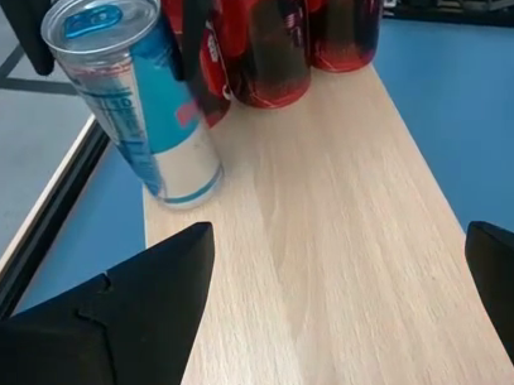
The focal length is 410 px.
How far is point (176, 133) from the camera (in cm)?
22.1
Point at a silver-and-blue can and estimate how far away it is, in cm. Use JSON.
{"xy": [106, 33], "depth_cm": 17.5}
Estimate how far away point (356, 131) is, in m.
0.30
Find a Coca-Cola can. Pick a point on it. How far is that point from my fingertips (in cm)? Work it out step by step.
Where the fingertips would meet: pixel (341, 241), depth ≈ 11.0 cm
Coca-Cola can: pixel (262, 5), depth ≈ 24.5 cm
Ahead = object depth - fingertip depth = 24.5 - 11.0 = 13.5 cm
Right of the fingertips ≈ -3.5 cm
Down from the fingertips ≈ -11.8 cm
Straight-line distance = sqrt(ahead^2 + right^2 + down^2) = sqrt(13.5^2 + (-3.5)^2 + (-11.8)^2) = 18.3 cm
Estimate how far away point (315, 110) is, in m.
0.32
